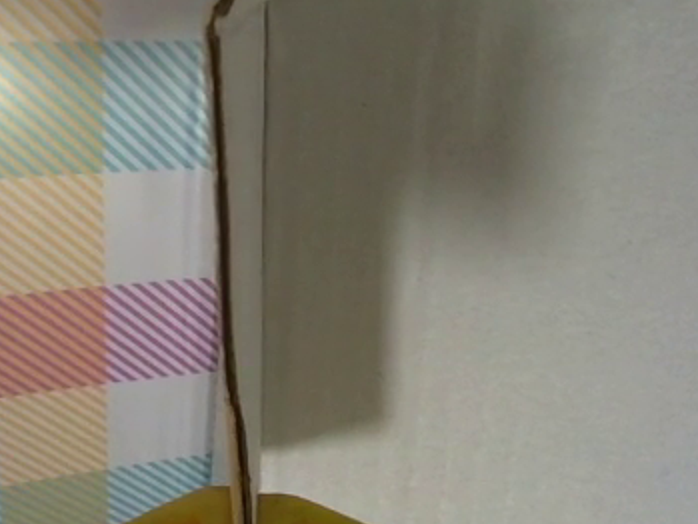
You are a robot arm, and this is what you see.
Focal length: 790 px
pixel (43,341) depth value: 21.3 inches.
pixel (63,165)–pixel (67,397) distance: 7.4 inches.
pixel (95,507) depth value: 25.1 inches.
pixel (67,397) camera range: 22.5 inches.
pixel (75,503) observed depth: 24.7 inches.
